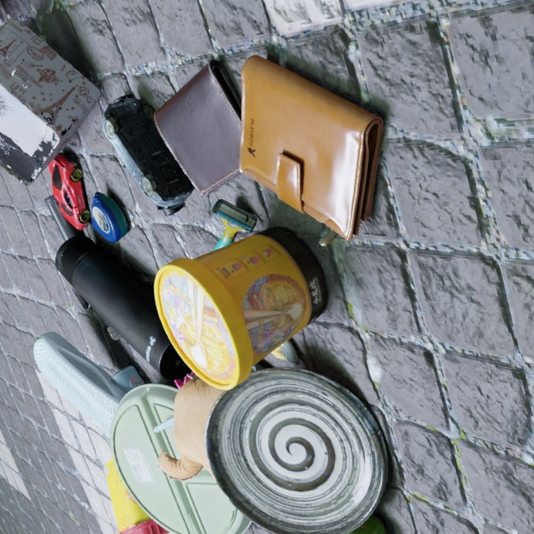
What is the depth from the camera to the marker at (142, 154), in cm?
89.9
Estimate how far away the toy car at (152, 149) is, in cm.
85.9
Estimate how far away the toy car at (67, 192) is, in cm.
110.3
